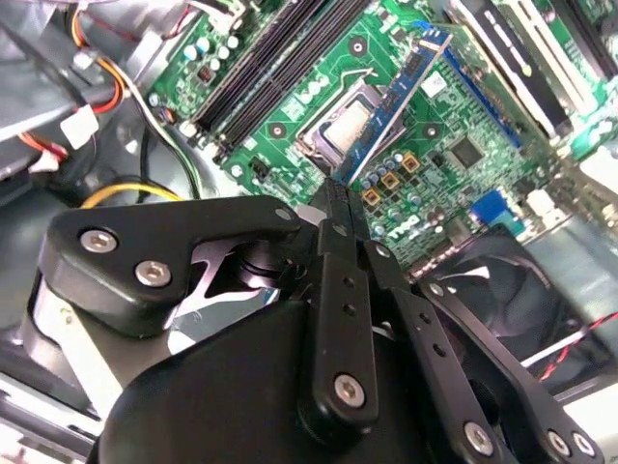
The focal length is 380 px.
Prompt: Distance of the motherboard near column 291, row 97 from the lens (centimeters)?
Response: 25.6 centimetres from the camera.

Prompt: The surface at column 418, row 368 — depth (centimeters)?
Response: Roughly 8.1 centimetres.

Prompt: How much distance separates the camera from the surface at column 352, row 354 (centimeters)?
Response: Around 7.3 centimetres.

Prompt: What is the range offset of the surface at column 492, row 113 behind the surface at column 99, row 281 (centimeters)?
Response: The surface at column 492, row 113 is farther by 18.8 centimetres.

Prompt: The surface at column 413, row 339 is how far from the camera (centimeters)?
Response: 8.7 centimetres or so.

